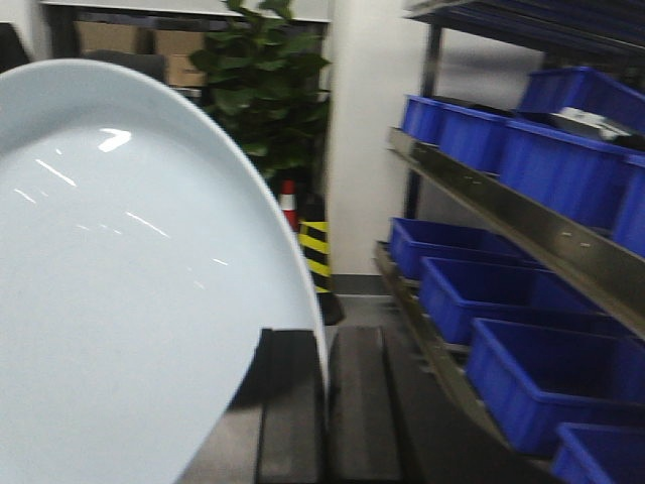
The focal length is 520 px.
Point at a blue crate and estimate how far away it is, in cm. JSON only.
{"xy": [576, 175], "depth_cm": 103.9}
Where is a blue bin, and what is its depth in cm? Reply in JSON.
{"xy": [480, 289], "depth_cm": 197.8}
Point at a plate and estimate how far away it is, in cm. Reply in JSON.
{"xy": [151, 257], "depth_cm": 15.9}
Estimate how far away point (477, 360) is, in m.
1.407
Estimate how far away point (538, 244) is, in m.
1.089
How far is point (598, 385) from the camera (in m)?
1.511
